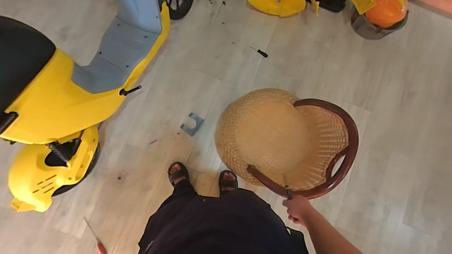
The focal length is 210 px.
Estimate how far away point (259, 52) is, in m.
1.404
